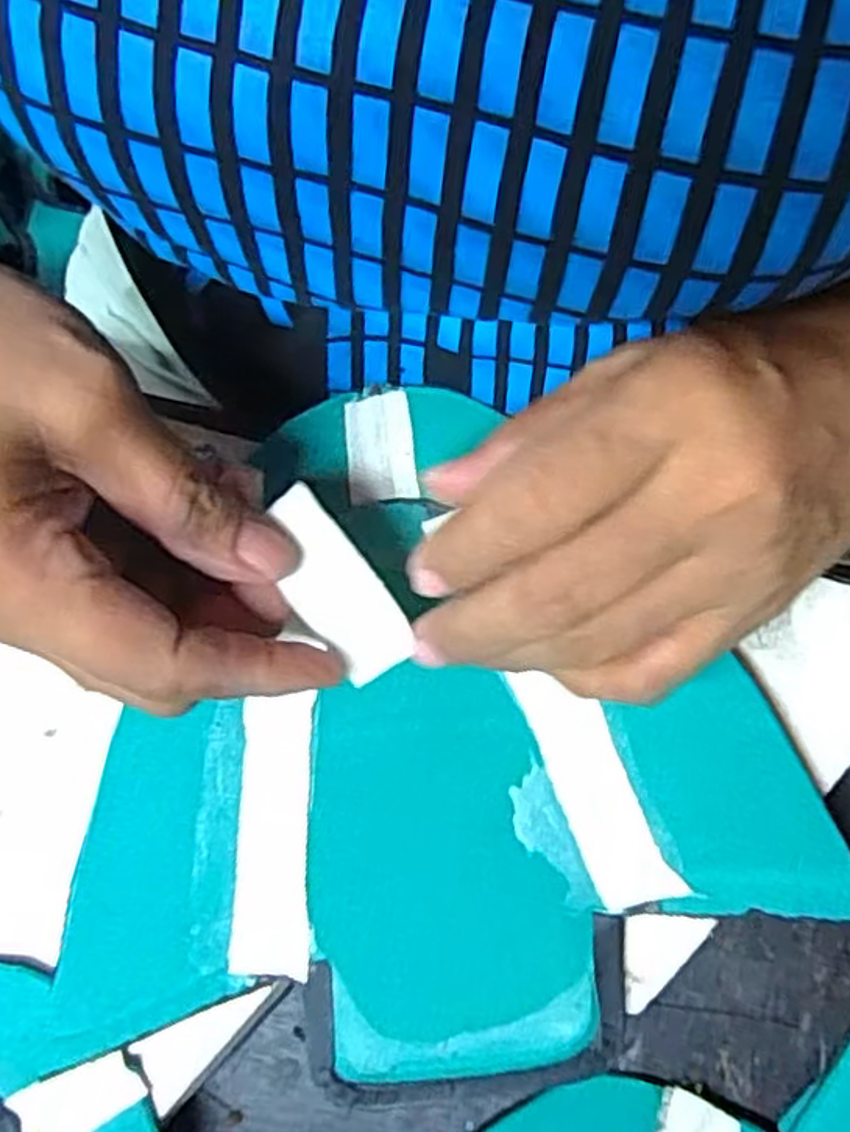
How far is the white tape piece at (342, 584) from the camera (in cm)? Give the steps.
Edges: (269, 507), (390, 672)
Real size ≈ 5.1 cm
Size in pixels = √((390 − 269)² + (672 − 507)²) = 205 px
Focal length ≈ 930 px
Distance from the camera = focal length × real size / size in pixels = 930 × 5.1 / 205 = 23.1 cm
